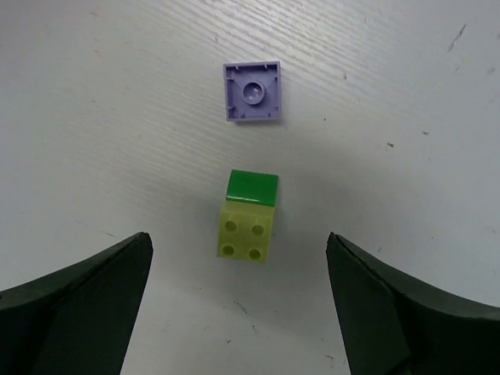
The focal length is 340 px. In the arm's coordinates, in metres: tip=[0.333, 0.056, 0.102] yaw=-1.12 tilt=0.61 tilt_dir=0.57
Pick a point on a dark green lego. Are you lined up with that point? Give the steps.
Dark green lego: pixel (249, 187)
Spot straight below the gripper: (250, 205)
Error right in the picture ≈ -0.003 m
Error up in the picture ≈ 0.007 m
Picture right, in the arm's axes = (cos(yaw), sin(yaw)) = (cos(-1.12), sin(-1.12)) = (0.436, -0.900)
Picture up, in the arm's axes = (-sin(yaw), cos(yaw)) = (0.900, 0.436)
Move = error right × picture right + error up × picture up = -0.003 × (0.436, -0.900) + 0.007 × (0.900, 0.436) = (0.005, 0.006) m
Target = tip + move = (0.333, 0.056) + (0.005, 0.006) = (0.338, 0.062) m
Distance to move = √(0.005² + 0.006²) = 0.008 m
Lined up (within 0.02 m)? 0.008 < 0.02, so yes
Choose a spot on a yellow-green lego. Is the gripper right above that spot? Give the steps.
Yellow-green lego: pixel (246, 222)
Spot straight below the gripper: (250, 205)
Error right in the picture ≈ -0.003 m
Error up in the picture ≈ -0.009 m
Picture right, in the arm's axes = (cos(yaw), sin(yaw)) = (cos(-1.12), sin(-1.12)) = (0.436, -0.900)
Picture up, in the arm's axes = (-sin(yaw), cos(yaw)) = (0.900, 0.436)
Move = error right × picture right + error up × picture up = -0.003 × (0.436, -0.900) + (-0.009) × (0.900, 0.436) = (-0.009, -0.001) m
Target = tip + move = (0.333, 0.056) + (-0.009, -0.001) = (0.324, 0.055) m
Distance to move = √((-0.009)² + (-0.001)²) = 0.009 m
Lined up (within 0.02 m)? 0.009 < 0.02, so yes
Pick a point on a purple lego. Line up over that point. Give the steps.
Purple lego: pixel (251, 83)
Spot straight below the gripper: (250, 205)
Error right in the picture ≈ -0.001 m
Error up in the picture ≈ 0.071 m
Picture right, in the arm's axes = (cos(yaw), sin(yaw)) = (cos(-1.12), sin(-1.12)) = (0.436, -0.900)
Picture up, in the arm's axes = (-sin(yaw), cos(yaw)) = (0.900, 0.436)
Move = error right × picture right + error up × picture up = -0.001 × (0.436, -0.900) + 0.071 × (0.900, 0.436) = (0.063, 0.032) m
Target = tip + move = (0.333, 0.056) + (0.063, 0.032) = (0.396, 0.088) m
Distance to move = √(0.063² + 0.032²) = 0.071 m
Lined up already (within 0.02 m)? 0.071 ≥ 0.02, so no
